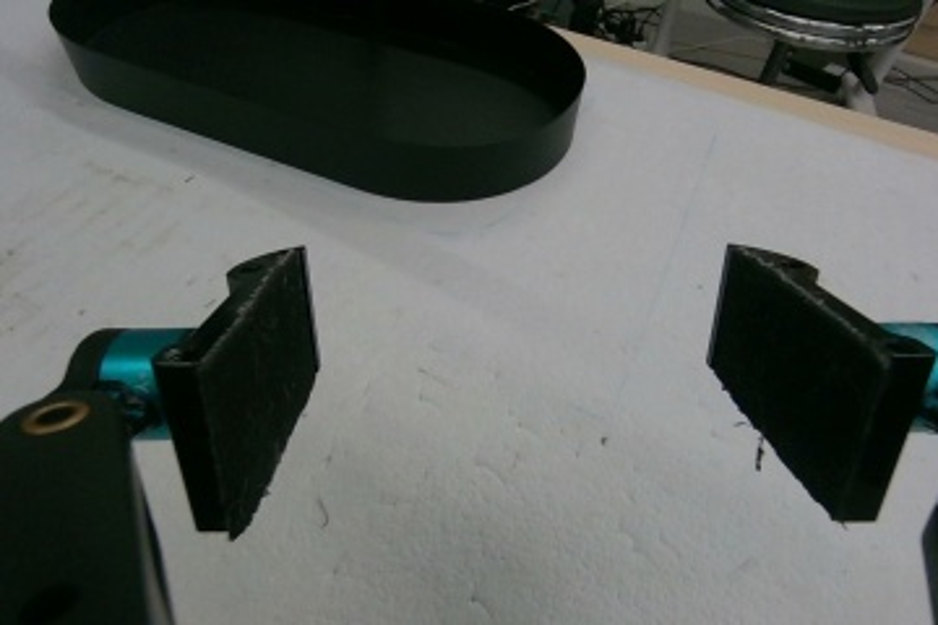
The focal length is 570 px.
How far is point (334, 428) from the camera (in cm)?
17.9
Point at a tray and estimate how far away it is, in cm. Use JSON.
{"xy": [439, 162], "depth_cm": 24.2}
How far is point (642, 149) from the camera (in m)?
0.30
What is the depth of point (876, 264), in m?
0.25
